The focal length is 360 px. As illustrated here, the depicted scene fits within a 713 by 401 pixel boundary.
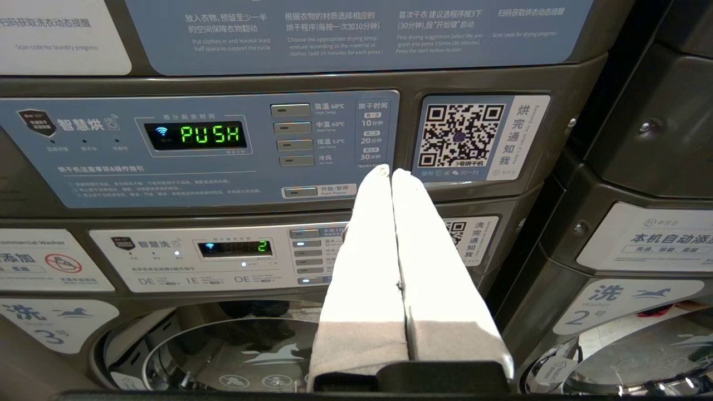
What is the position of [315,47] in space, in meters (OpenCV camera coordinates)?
(-0.027, -0.099, 0.229)

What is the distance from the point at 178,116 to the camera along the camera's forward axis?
256 mm

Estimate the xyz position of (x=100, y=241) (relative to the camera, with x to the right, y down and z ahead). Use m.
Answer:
(-0.247, 0.036, 0.347)

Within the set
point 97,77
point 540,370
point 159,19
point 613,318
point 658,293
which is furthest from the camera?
point 540,370

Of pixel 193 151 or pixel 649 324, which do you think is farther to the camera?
pixel 649 324

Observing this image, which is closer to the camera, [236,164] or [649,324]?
[236,164]

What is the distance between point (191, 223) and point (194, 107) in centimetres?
12.3

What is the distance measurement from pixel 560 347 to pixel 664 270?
227 mm

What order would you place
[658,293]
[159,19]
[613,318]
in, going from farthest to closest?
[613,318] → [658,293] → [159,19]

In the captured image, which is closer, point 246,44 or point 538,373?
point 246,44

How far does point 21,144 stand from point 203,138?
0.133m

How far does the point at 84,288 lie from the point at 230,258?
180 millimetres

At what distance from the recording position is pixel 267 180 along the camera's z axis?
0.989 feet

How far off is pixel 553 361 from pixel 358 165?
22.19 inches

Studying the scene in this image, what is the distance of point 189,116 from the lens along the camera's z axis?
0.256m

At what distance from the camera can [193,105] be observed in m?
0.251

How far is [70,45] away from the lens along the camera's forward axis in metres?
0.221

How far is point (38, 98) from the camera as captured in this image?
24.3 centimetres

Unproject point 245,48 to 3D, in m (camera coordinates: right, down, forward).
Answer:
(-0.070, -0.097, 0.226)

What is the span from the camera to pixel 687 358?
2.206ft

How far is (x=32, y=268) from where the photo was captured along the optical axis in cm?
37.3

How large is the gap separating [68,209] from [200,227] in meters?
0.109

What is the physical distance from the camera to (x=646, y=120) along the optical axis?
0.319 m
